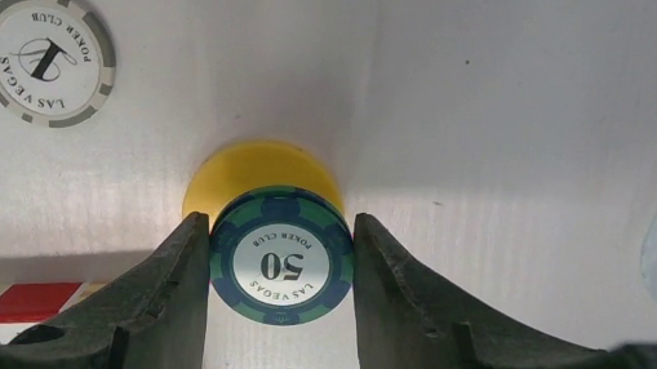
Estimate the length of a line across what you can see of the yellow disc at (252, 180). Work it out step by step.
Actual span ≈ 4.4 cm
Edges: (188, 185), (332, 174)
Span in pixels = √((332 - 188)² + (185 - 174)²) = 144 px
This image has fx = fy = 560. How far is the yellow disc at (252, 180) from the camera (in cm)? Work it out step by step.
Depth = focal length × actual span / span in pixels = 560 × 4.4 / 144 = 17.1 cm
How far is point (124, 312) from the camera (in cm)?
8.2
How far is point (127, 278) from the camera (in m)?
0.097
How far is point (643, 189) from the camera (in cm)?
16.5
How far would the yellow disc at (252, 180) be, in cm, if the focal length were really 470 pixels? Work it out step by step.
Depth = focal length × actual span / span in pixels = 470 × 4.4 / 144 = 14.4 cm
